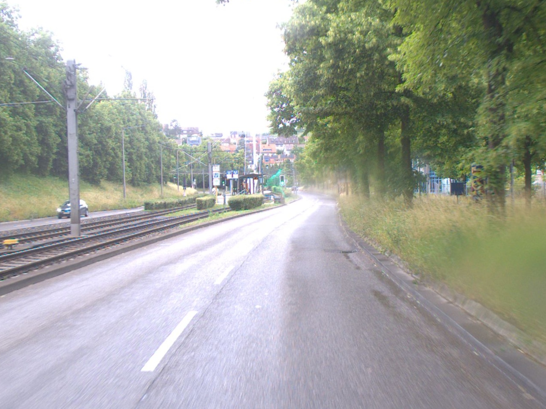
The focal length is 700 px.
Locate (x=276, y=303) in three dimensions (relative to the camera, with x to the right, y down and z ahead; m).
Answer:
(0.05, 1.33, 9.88)

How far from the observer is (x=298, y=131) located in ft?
103

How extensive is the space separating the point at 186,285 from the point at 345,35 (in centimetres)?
895

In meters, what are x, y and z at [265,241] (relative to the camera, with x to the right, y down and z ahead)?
(-0.26, 1.16, 23.08)

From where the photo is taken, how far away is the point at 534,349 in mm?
6365

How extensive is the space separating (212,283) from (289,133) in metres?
19.6

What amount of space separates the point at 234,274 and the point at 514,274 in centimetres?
652

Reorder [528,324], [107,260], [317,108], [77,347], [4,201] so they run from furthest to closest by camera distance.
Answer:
1. [4,201]
2. [317,108]
3. [107,260]
4. [77,347]
5. [528,324]

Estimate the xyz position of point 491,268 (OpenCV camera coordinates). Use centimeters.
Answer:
(281, 78, 885)

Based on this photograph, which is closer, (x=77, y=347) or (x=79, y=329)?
(x=77, y=347)

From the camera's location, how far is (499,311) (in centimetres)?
790

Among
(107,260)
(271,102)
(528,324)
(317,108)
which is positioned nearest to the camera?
(528,324)

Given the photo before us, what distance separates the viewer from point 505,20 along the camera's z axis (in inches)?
439

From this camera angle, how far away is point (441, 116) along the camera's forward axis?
19499 mm

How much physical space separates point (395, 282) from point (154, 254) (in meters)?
7.73

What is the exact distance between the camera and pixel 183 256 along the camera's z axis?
17.4 m

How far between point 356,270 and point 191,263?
12.2 ft

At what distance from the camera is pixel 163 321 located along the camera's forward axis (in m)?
8.54

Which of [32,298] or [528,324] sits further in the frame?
[32,298]

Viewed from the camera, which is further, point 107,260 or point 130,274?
point 107,260

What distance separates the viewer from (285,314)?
9159 mm

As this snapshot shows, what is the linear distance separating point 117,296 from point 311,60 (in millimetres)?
10617

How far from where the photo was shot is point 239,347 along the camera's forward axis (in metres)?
7.12
